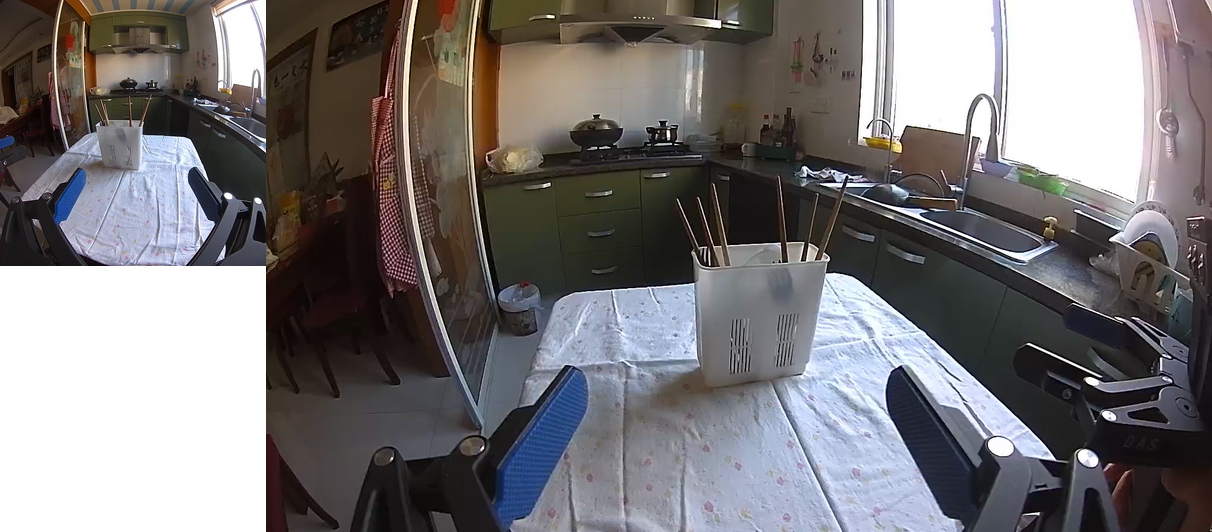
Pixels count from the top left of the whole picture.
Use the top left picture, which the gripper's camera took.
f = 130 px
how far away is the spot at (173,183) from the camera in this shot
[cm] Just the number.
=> 35
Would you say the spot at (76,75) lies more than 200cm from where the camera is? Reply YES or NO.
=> NO.
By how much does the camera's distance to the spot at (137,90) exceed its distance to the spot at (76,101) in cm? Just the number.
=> 51
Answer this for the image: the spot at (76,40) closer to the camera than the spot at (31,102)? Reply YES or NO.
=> YES.
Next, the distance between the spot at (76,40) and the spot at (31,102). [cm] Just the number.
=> 140
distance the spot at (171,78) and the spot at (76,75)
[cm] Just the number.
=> 182
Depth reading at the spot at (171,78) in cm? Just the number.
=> 234
